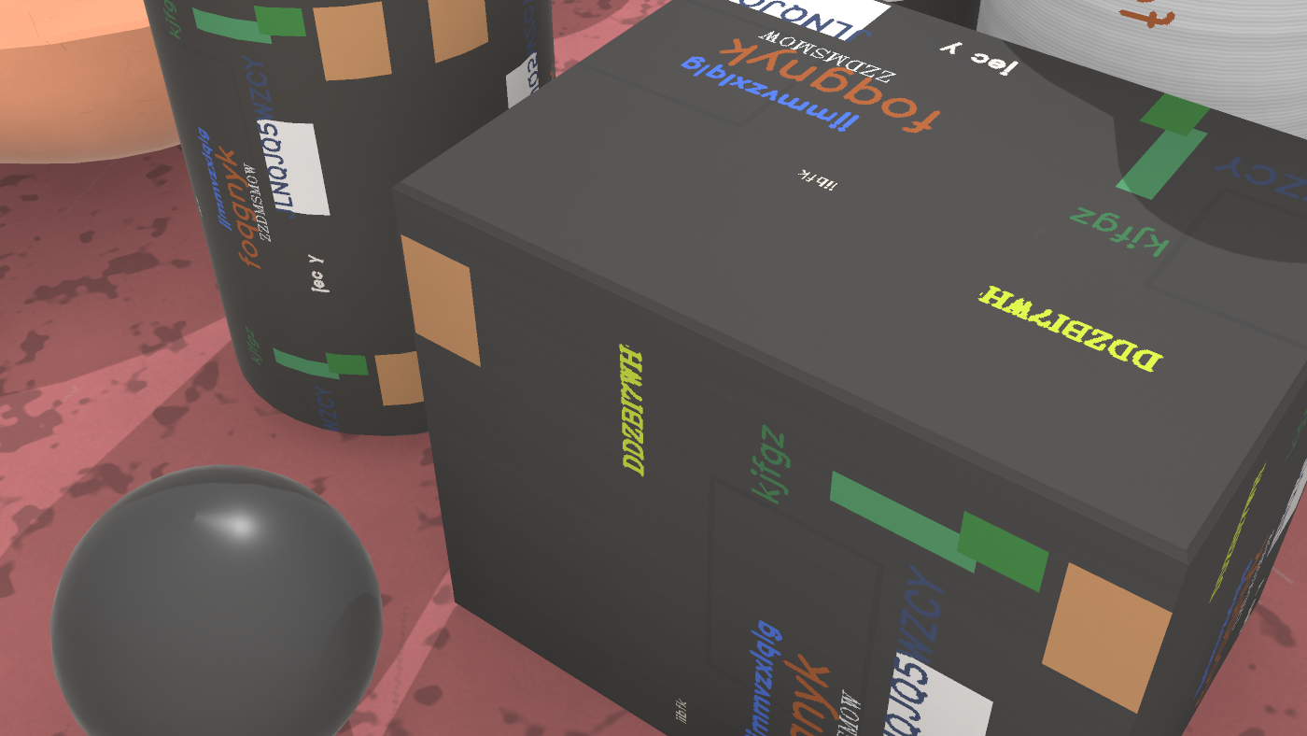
Input: In this picture, how far from the camera is the ball at [217, 611] (centimetres)? A rough figure will do.
Output: 18
Input: Guess how far the surface at [515, 536] is from the lens. Give it in centimetres. A rough figure will do.
Output: 21
Input: Quick one: depth of the surface at [890, 148] (centimetres)? A rough figure will do.
Output: 18
Input: I need to know if the surface at [332, 586] is closer than 9 cm to the camera. Answer yes or no.
Output: No
Input: The surface at [374, 690] is it farther from camera than the surface at [962, 209]? Answer yes or no.
Output: Yes
Input: What is the depth value of the surface at [65, 630] (centimetres)? A rough figure will do.
Output: 19
Input: What distance is the surface at [629, 162] from the camera at (centimetres)? A rough figure will do.
Output: 18
